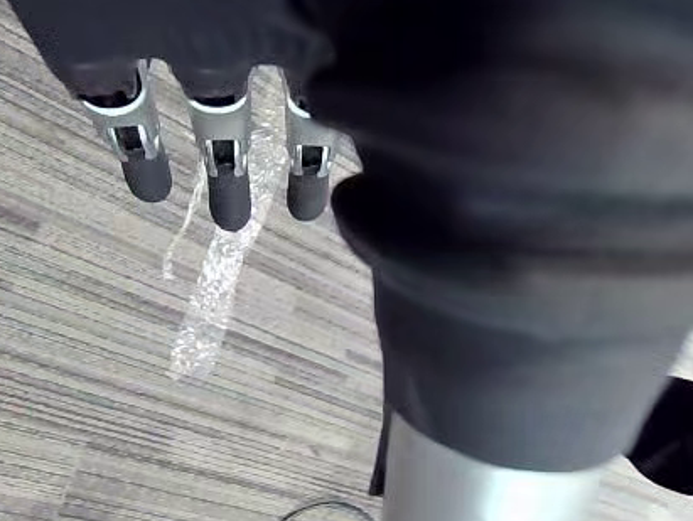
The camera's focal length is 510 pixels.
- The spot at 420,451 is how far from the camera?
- The camera sees the spot at 420,451 at a depth of 8.1 cm.
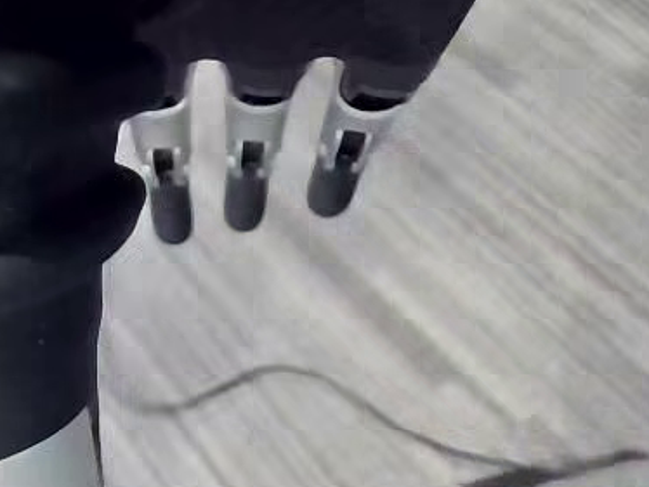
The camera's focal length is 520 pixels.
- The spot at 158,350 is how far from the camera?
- The camera sees the spot at 158,350 at a depth of 62.0 cm.
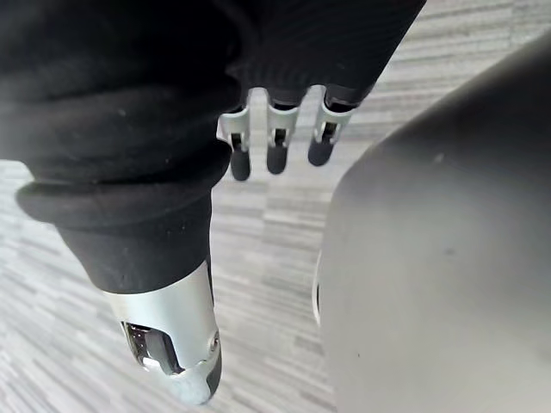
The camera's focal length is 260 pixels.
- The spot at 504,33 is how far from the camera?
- The camera sees the spot at 504,33 at a depth of 45.9 cm.
